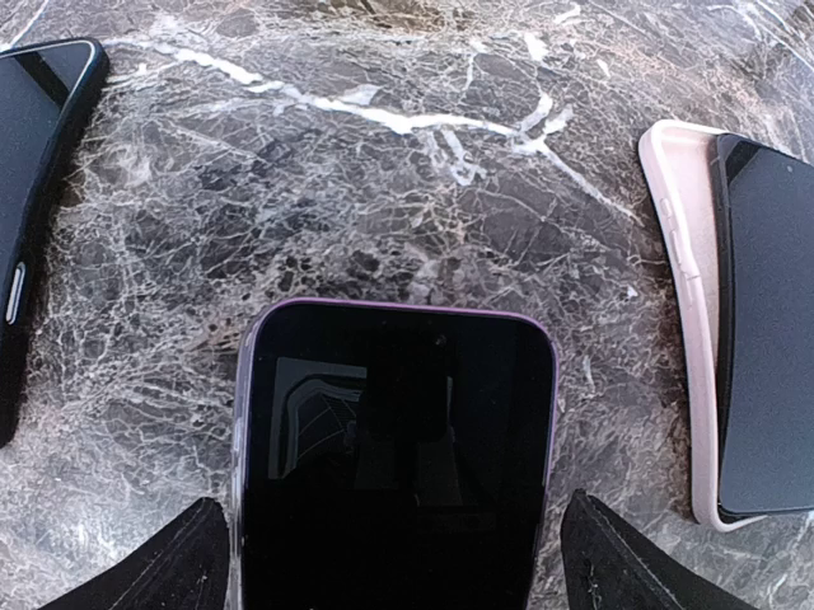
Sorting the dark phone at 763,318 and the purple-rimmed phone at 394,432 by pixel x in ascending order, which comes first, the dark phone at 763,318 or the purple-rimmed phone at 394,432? The purple-rimmed phone
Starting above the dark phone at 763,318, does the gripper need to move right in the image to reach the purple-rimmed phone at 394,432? No
